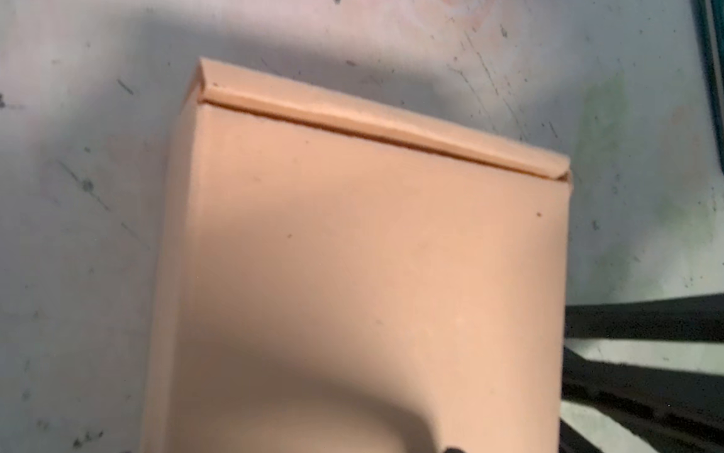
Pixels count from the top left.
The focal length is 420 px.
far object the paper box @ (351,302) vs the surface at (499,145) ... the surface at (499,145)
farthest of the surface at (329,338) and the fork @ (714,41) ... the fork @ (714,41)
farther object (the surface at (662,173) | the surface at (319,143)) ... the surface at (662,173)
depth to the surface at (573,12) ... 20.7 centimeters
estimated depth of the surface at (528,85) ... 19.0 centimeters
